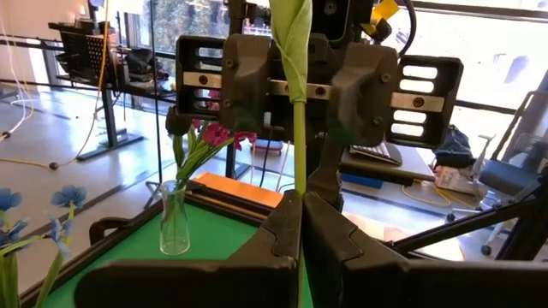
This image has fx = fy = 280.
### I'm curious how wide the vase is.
Around 4.5 centimetres.

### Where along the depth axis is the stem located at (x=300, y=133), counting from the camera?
Around 11.2 centimetres.

